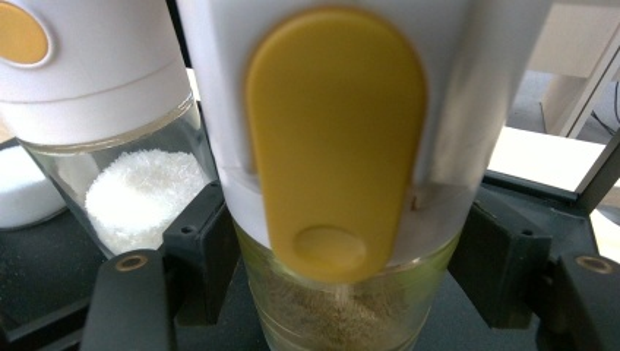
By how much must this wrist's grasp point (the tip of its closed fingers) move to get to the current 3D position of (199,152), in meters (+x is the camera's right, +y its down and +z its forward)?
(-0.054, -0.016, 0.018)

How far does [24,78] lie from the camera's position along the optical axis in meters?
0.08

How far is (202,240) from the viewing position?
6.4 cm

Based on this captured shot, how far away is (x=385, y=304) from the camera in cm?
6.0

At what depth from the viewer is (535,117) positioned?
5.329 feet

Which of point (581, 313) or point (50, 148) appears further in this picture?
point (50, 148)

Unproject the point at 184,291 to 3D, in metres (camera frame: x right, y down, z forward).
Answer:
(-0.026, 0.024, 0.066)

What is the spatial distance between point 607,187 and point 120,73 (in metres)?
0.23

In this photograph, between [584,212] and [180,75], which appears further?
[584,212]

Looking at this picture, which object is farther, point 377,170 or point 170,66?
point 170,66

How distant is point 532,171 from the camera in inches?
9.20

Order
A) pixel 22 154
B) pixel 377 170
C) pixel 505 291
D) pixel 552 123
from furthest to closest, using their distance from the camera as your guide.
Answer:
pixel 552 123
pixel 22 154
pixel 505 291
pixel 377 170

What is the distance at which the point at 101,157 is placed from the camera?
10.2cm

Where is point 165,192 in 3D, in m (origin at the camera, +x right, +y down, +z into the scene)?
(-0.055, 0.006, 0.121)

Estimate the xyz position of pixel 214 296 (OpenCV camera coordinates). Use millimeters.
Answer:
(-21, 26, 69)

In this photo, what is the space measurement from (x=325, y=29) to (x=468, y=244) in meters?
0.07

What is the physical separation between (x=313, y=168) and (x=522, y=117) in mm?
1961

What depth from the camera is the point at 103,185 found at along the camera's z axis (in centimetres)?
11.0

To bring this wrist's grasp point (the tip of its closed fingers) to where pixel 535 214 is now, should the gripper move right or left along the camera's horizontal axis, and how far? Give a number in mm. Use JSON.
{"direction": "right", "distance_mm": 120}

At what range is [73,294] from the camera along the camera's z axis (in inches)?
5.77

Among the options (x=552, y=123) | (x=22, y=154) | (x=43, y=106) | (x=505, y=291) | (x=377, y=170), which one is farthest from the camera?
(x=552, y=123)

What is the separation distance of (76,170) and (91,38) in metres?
0.05

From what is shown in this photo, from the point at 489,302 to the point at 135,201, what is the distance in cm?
11.6

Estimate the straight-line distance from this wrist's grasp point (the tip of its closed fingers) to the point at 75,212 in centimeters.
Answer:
10.5

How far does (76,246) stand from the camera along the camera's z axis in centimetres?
16.9

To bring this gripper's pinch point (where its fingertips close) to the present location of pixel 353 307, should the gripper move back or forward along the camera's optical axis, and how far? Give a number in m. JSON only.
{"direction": "back", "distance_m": 0.053}

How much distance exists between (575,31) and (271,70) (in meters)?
1.45
